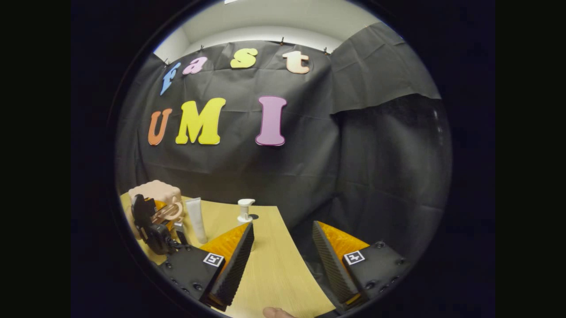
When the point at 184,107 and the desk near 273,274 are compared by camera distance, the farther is the point at 184,107.
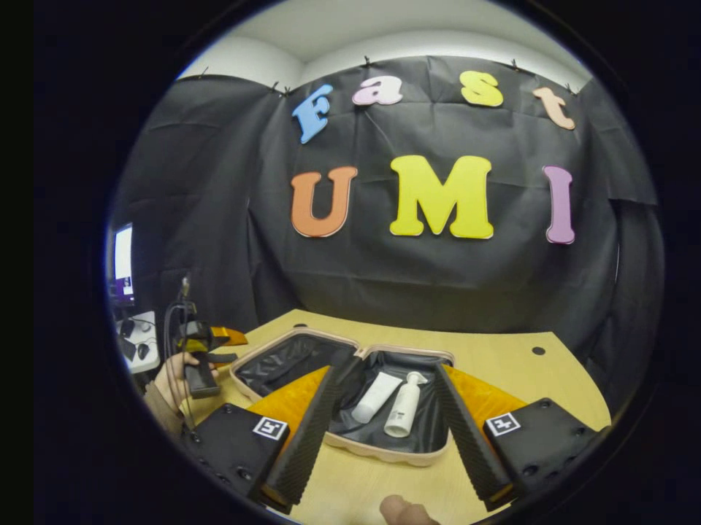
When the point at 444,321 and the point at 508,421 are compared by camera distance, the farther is the point at 444,321.
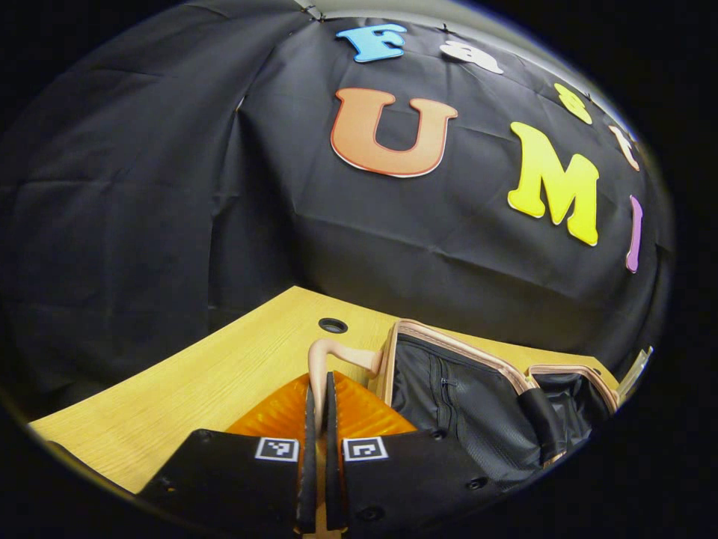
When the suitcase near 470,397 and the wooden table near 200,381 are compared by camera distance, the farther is the suitcase.
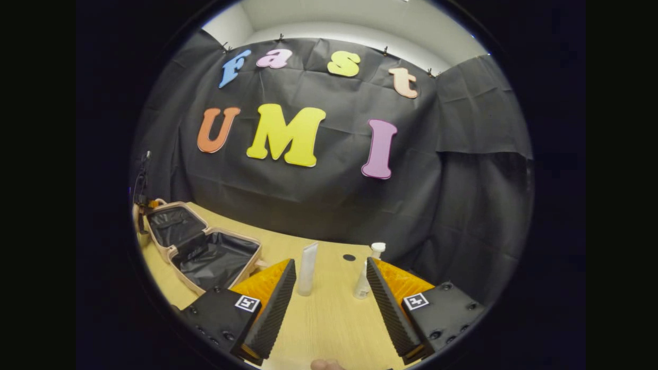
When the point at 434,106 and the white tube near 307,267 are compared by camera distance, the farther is the point at 434,106.
